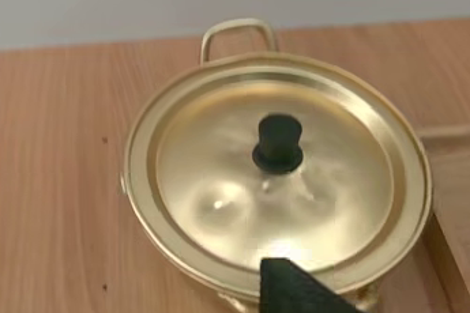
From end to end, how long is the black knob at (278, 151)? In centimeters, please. About 3 centimetres
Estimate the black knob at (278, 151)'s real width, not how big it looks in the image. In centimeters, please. About 2 centimetres
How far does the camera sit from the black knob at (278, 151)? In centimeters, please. About 28 centimetres
